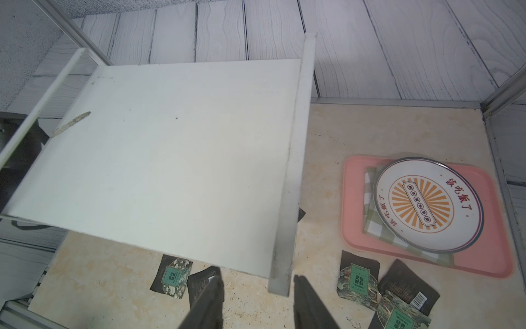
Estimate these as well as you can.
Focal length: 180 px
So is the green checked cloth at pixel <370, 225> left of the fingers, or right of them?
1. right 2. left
1
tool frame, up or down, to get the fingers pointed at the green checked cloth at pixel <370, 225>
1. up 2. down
2
